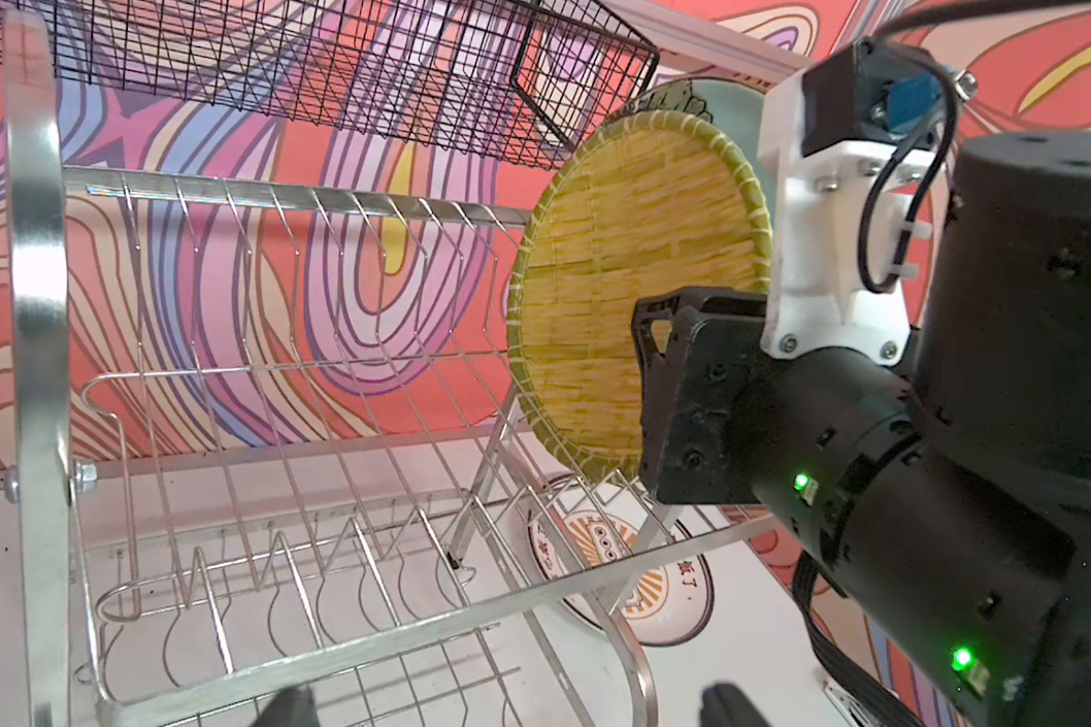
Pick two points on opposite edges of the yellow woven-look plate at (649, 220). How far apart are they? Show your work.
Actual size ≈ 17.6 cm
Opposite edges: (528, 419), (726, 137)
Size in pixels = √((726 − 528)² + (419 − 137)²) = 345 px
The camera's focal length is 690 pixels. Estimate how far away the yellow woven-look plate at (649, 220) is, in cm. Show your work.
Distance = focal length × actual size / size in pixels = 690 × 17.6 / 345 = 35.2 cm
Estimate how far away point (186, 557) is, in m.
0.56
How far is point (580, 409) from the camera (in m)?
0.38
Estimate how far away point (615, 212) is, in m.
0.39
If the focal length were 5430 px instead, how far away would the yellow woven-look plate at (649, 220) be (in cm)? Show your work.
Distance = focal length × actual size / size in pixels = 5430 × 17.6 / 345 = 277.0 cm
